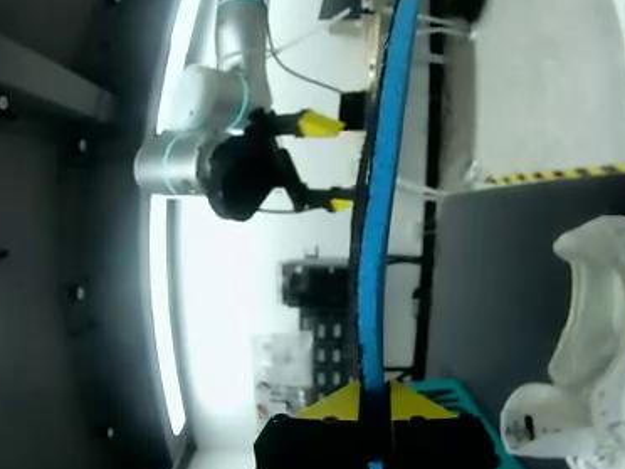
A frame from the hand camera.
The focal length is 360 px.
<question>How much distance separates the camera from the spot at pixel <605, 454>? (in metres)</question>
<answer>Around 0.14 m</answer>
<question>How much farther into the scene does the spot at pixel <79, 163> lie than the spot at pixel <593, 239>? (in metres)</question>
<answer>Around 2.45 m</answer>
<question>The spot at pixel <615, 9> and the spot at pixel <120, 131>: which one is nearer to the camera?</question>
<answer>The spot at pixel <615, 9></answer>
